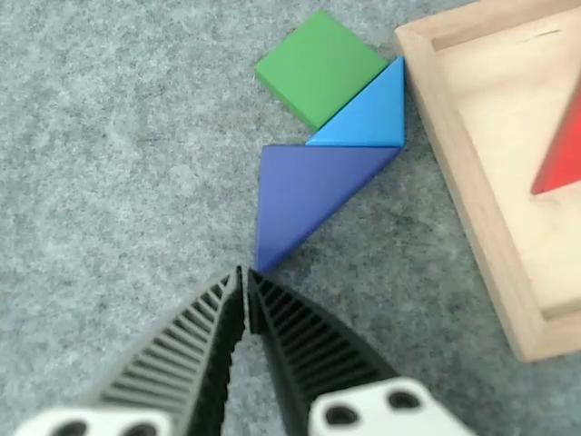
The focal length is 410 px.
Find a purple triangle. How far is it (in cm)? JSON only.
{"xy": [307, 182], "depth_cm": 14.0}
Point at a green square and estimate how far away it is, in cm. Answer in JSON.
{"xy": [321, 64], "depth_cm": 14.9}
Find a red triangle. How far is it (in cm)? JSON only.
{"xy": [559, 172], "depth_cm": 13.1}
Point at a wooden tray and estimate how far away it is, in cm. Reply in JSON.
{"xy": [493, 65], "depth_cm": 14.8}
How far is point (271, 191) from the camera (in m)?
0.14
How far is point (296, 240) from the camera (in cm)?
13.6
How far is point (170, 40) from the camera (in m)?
0.17
